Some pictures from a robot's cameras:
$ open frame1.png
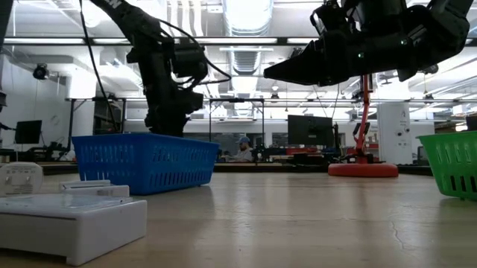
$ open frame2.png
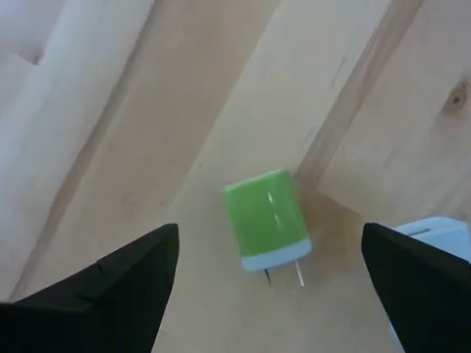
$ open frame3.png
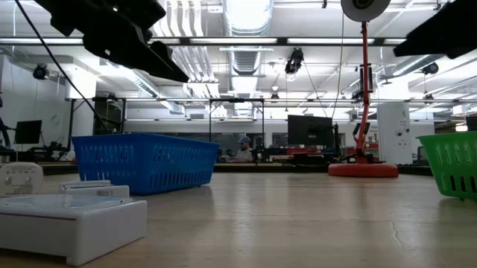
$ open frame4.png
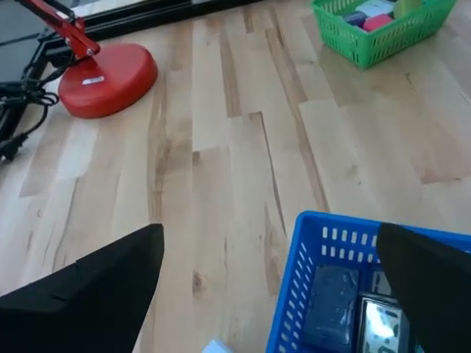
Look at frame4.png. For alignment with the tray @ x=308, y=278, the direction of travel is right.
